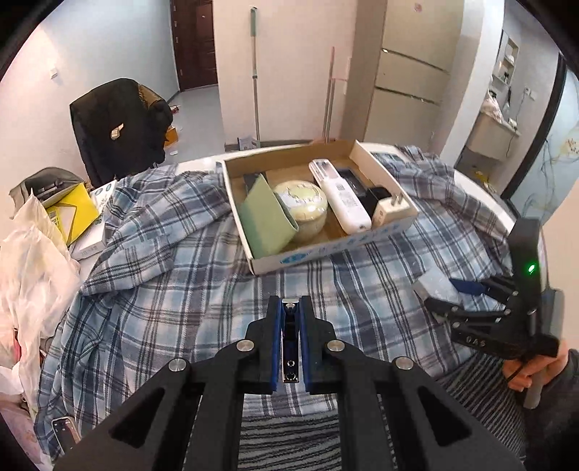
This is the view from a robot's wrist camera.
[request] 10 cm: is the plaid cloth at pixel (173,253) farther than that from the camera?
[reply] Yes
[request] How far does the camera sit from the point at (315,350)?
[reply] 8 cm
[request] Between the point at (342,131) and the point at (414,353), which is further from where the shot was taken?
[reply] The point at (342,131)
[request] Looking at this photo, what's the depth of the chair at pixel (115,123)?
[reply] 84 cm
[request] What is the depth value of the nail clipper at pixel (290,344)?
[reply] 10 cm
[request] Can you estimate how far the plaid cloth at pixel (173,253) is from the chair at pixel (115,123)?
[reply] 125 cm
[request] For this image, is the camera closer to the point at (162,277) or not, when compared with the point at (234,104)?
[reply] Yes
